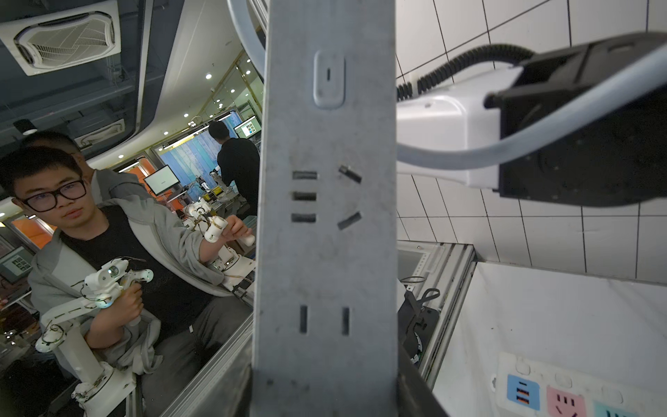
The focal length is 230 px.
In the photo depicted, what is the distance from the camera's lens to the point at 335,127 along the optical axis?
77mm

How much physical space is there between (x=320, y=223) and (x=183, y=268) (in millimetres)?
987

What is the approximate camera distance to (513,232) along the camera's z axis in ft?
1.666

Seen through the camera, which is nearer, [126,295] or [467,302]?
[467,302]

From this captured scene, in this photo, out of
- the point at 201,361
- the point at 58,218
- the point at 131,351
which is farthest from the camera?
the point at 201,361

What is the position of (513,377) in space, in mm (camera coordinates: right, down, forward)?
(277, 232, 340)

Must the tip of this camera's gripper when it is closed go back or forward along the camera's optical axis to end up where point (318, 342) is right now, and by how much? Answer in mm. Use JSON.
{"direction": "back", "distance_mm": 24}

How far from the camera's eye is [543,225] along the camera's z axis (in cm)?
46.4

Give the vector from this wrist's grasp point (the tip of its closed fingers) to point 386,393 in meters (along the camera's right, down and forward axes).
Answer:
(0.018, 0.002, -0.025)

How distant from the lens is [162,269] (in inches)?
33.89

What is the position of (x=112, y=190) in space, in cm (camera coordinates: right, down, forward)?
(-84.1, -6.1, 92.6)

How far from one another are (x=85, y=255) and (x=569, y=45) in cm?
124.9

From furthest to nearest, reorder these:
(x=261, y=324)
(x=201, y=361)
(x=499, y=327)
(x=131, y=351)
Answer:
(x=201, y=361), (x=131, y=351), (x=499, y=327), (x=261, y=324)

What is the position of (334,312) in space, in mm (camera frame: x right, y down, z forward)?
(3, 30, 72)

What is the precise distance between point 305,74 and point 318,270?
0.061 m

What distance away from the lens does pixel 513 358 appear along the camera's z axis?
357 millimetres

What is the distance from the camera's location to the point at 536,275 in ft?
1.534

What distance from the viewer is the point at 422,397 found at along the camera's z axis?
63 mm

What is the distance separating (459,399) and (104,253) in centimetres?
105.3

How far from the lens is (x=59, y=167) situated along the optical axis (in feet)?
2.305

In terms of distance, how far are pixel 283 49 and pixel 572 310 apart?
580 millimetres

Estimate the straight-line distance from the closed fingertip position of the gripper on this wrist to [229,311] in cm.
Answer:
89.5

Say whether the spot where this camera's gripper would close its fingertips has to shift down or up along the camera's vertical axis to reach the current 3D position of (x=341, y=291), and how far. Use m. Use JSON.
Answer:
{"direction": "up", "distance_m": 0.026}

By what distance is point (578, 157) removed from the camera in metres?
0.116

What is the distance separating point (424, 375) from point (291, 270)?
1.551ft

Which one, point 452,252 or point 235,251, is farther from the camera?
point 235,251

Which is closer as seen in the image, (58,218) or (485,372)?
(485,372)
